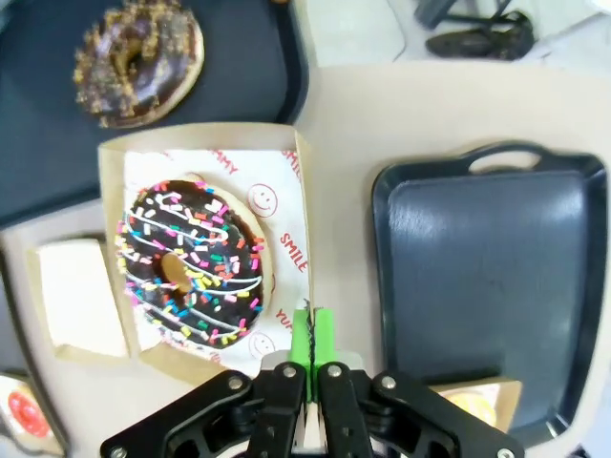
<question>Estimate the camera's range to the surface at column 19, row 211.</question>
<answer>approximately 13.4 inches</answer>
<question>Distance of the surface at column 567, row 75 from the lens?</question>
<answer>approximately 11.4 inches</answer>
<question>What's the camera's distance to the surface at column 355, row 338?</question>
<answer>approximately 13.7 inches</answer>
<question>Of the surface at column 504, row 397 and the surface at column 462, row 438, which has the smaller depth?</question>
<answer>the surface at column 462, row 438</answer>
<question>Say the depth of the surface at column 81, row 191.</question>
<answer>approximately 13.1 inches</answer>
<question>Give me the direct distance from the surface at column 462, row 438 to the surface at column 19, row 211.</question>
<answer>approximately 19.7 inches</answer>
